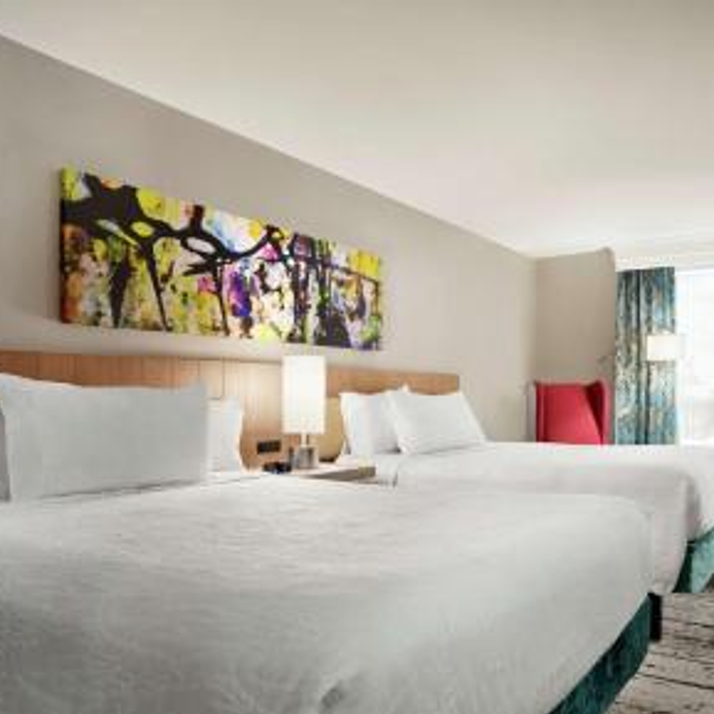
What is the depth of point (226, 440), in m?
3.332
